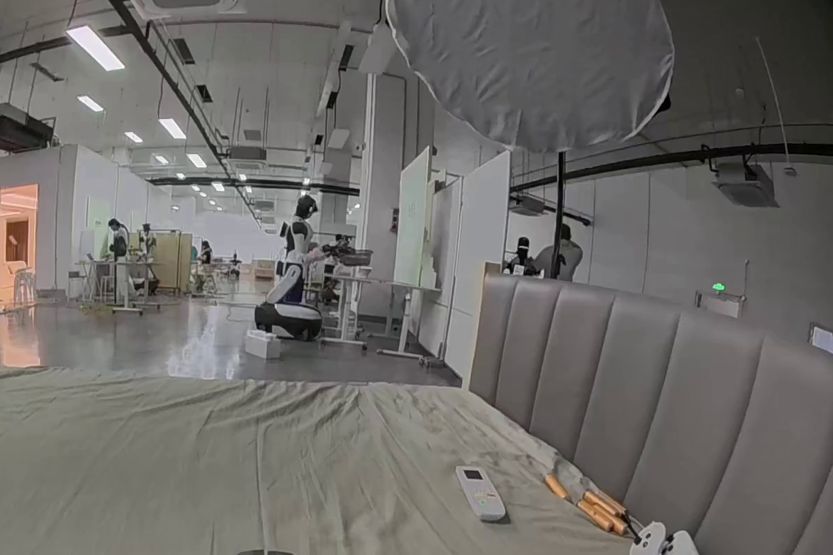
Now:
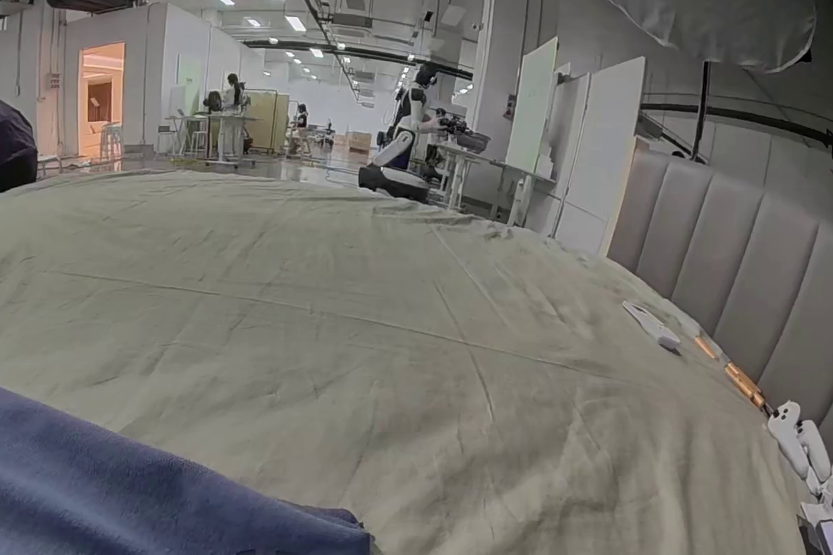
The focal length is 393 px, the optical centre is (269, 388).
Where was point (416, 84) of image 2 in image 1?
[297, 218]
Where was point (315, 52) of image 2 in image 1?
[217, 186]
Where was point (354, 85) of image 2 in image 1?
[256, 214]
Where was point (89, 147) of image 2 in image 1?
[5, 290]
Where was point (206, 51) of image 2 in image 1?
[114, 193]
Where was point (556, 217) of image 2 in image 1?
[445, 324]
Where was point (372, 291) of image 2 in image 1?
out of view
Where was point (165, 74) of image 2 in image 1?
[74, 218]
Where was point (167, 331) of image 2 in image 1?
out of view
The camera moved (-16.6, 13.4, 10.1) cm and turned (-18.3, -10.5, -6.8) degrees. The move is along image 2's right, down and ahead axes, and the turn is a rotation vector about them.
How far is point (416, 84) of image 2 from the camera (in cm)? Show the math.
Same point in image 1: (297, 218)
Lens distortion: too large to triangulate
Depth by eye: about 284.1 cm
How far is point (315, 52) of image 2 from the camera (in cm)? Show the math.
Same point in image 1: (217, 186)
Lens distortion: too large to triangulate
Depth by eye: about 508.1 cm
